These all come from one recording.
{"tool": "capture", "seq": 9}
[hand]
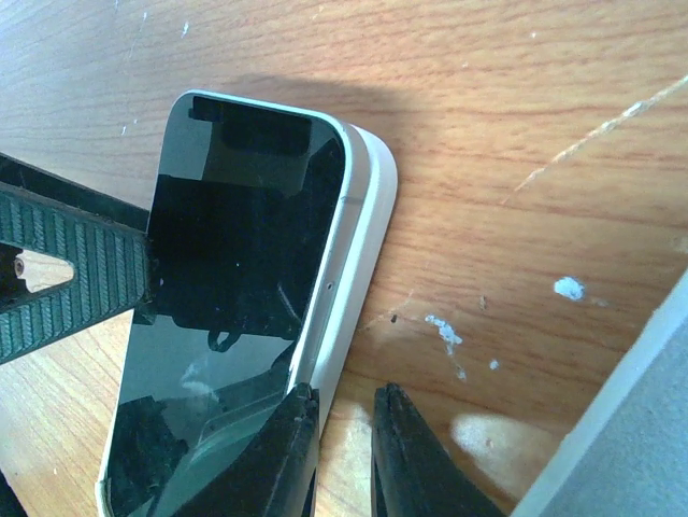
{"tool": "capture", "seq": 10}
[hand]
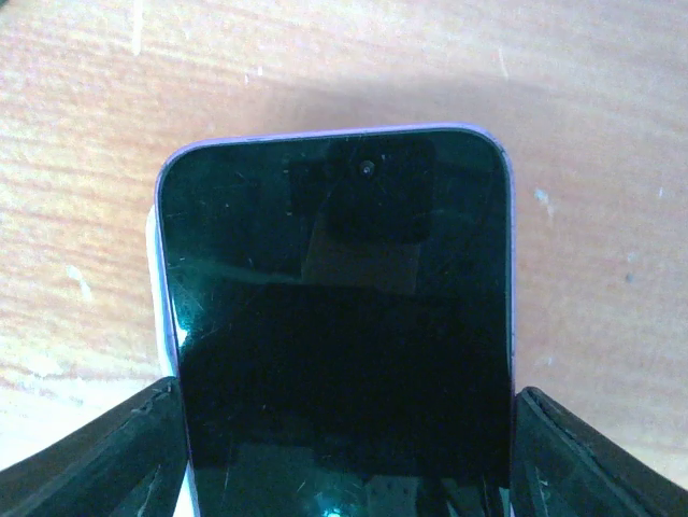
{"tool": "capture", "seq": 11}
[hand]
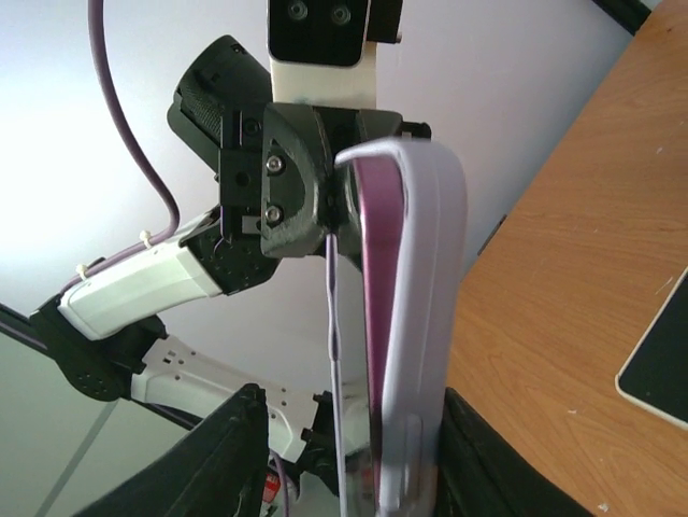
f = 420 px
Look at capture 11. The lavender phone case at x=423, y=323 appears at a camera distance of 7 cm.
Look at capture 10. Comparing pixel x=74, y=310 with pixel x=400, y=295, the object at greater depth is pixel x=74, y=310.
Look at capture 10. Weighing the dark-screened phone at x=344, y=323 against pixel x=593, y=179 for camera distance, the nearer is the dark-screened phone at x=344, y=323.
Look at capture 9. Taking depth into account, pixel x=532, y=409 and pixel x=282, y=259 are 6 cm apart.
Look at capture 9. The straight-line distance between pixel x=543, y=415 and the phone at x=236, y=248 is 7 cm.
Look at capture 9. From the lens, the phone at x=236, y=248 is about 10 cm away.
